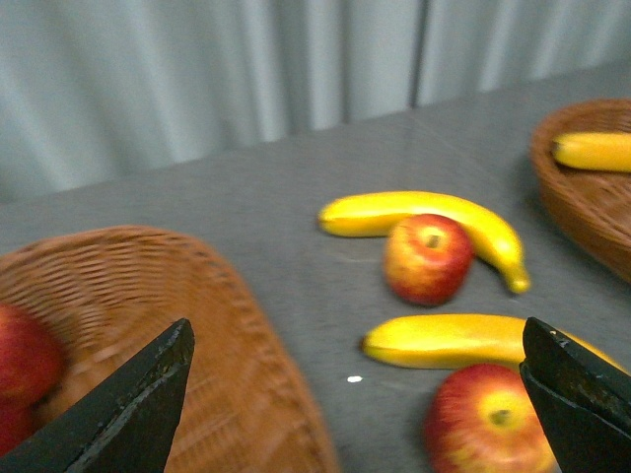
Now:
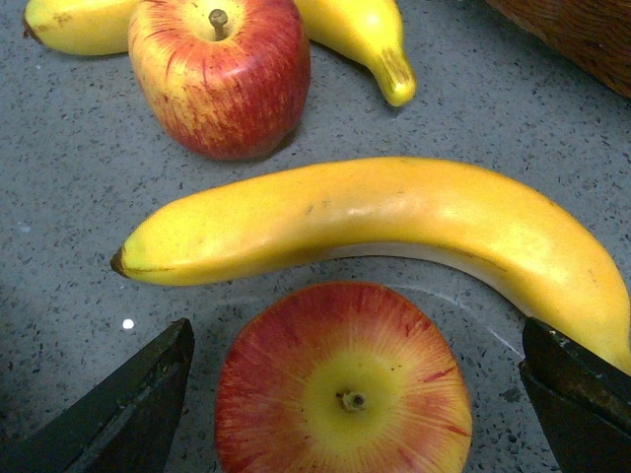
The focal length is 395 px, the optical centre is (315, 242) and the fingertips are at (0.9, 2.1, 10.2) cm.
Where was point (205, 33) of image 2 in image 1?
[428, 244]
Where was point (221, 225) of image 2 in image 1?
[424, 333]
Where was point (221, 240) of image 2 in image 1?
[423, 341]
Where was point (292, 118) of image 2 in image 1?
[459, 289]
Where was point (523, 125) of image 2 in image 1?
[598, 318]
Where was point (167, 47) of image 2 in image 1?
[411, 247]
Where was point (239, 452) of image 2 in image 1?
[453, 418]
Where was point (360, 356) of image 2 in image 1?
[506, 395]
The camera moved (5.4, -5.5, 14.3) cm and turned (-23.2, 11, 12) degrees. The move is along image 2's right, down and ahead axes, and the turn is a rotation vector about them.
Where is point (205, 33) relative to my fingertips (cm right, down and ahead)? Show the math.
In image 1: (428, 244)
Lens distortion: small
Without the rotation = (428, 244) rotated by (23.2, -11, -12) degrees = (336, 61)
Parallax in x = 336 − 205 = 131 px
Pixels from centre = 336 − 315 = 21 px
Depth = (focal length × move right − pixels from centre × move ahead) ÷ parallax = (395 × 5.4 − 21 × 14.3) ÷ 131 = (2133 − 300.3) ÷ 131 = 1832.7 ÷ 131 = 14.0 cm
Right of the camera = (x − centre x) × depth ÷ focal length = (205 − 315) × 14.0 ÷ 395 = -3.9 cm
Down from the camera = (y − centre y) × depth ÷ focal length = (33 − 242) × 14.0 ÷ 395 = -7.4 cm
Offset = (right, down, depth) − fingertips = (-3.9, -7.4, 14.0) − (0.9, 2.1, 10.2) = (-4.8, -9.5, 3.8) cm
Between the fingers? no
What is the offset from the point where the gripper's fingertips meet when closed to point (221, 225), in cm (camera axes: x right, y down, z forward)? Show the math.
In image 1: (424, 333)
Lens distortion: small
Without the rotation = (424, 333) rotated by (23.2, -11, -12) degrees = (344, 155)
Parallax in x = 344 − 221 = 123 px
Pixels from centre = 344 − 315 = 29 px
Depth = (focal length × move right − pixels from centre × move ahead) ÷ parallax = (395 × 5.4 − 29 × 14.3) ÷ 123 = (2133 − 414.7) ÷ 123 = 1718.3 ÷ 123 = 14.0 cm
Right of the camera = (x − centre x) × depth ÷ focal length = (221 − 315) × 14.0 ÷ 395 = -3.3 cm
Down from the camera = (y − centre y) × depth ÷ focal length = (225 − 242) × 14.0 ÷ 395 = -0.6 cm
Offset = (right, down, depth) − fingertips = (-3.3, -0.6, 14.0) − (0.9, 2.1, 10.2) = (-4.2, -2.7, 3.8) cm
Between the fingers? no
